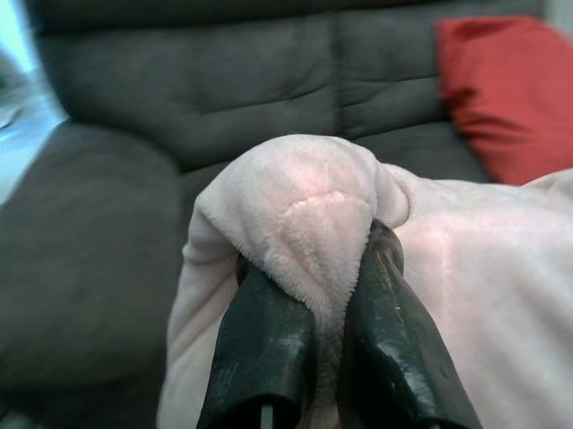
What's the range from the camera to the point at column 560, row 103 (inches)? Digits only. 30.8
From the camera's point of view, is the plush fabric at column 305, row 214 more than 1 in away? Yes.
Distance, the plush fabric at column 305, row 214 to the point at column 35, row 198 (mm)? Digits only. 639
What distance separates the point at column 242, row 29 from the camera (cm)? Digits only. 83.3
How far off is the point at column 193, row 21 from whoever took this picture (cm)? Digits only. 81.2
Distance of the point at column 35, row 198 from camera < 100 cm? Yes.
